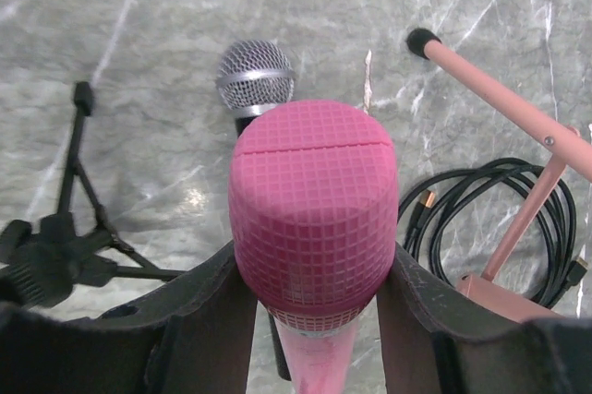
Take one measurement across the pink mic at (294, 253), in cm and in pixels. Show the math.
Physical size ≈ 4.1 cm
Endpoints: (235, 253), (393, 253)
Size in the image = 393 - 235 = 158 px
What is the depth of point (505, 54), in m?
0.336
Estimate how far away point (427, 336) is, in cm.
6.7
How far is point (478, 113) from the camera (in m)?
0.334
